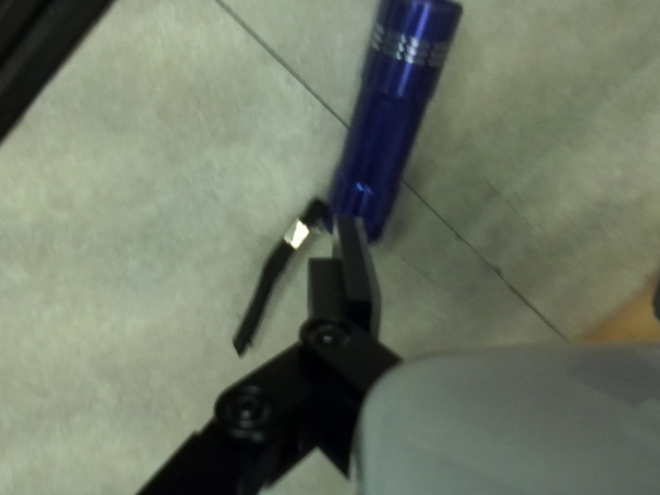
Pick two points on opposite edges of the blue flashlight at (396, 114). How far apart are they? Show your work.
Actual span ≈ 2.3 cm
Edge pixels: (356, 101), (420, 123)
Apparent span = √((420 − 356)² + (123 − 101)²) = 68 px
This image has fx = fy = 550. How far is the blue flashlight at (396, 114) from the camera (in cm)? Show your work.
Distance = focal length × actual span ÷ apparent span = 550 × 2.3 ÷ 68 = 18.6 cm
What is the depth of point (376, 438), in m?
0.07
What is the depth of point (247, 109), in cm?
18.8
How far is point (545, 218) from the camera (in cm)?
26.0
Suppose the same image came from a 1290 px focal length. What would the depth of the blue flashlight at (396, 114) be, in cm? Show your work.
Distance = focal length × actual span ÷ apparent span = 1290 × 2.3 ÷ 68 = 43.6 cm
